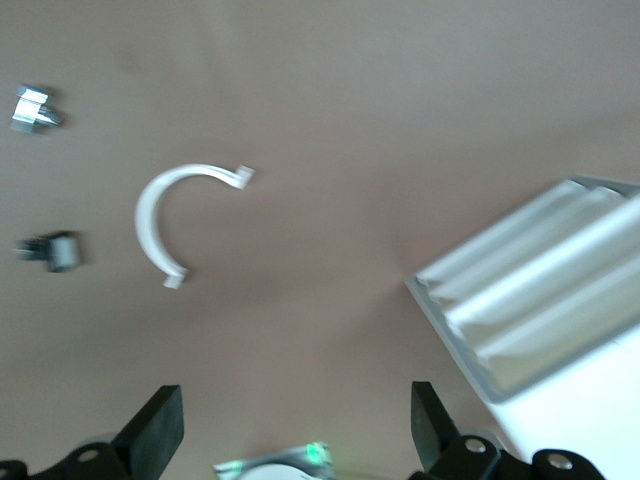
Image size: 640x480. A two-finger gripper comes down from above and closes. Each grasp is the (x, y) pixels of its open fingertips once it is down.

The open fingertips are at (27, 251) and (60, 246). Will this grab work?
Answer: No

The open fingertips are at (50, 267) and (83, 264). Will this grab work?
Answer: Yes

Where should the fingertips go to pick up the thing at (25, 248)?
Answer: [[35, 229], [66, 275]]

